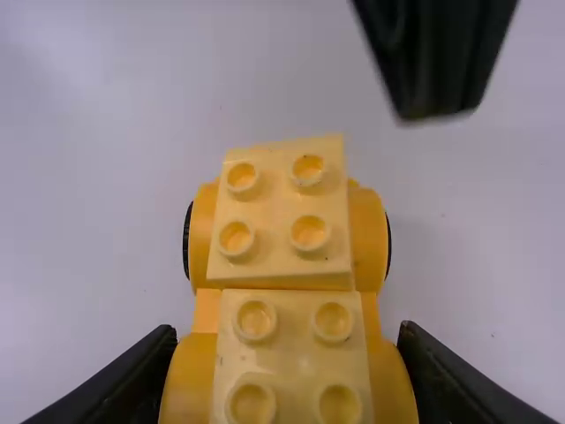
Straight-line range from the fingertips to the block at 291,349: 2.5 cm.
